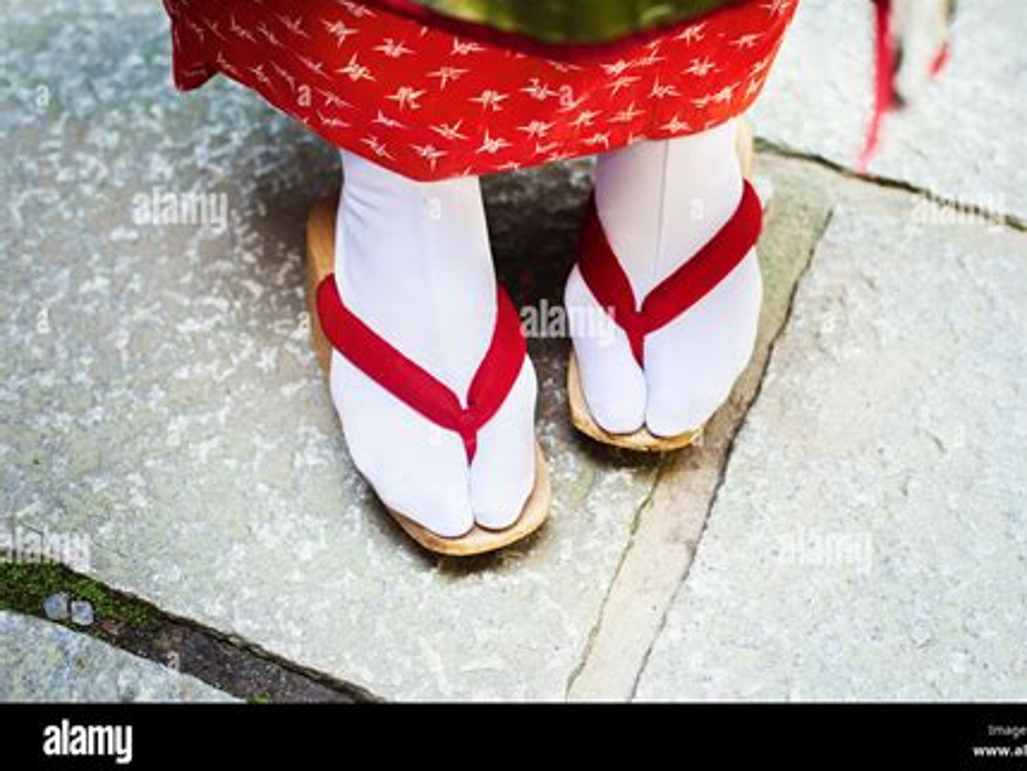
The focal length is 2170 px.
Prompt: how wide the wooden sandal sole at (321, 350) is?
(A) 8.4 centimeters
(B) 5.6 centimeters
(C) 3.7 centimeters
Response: A

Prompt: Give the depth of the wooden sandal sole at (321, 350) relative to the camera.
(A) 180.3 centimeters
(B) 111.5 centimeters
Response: B

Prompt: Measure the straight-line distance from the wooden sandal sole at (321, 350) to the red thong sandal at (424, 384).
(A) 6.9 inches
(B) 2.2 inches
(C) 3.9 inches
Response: C

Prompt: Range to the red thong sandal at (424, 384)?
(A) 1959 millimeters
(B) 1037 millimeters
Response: B

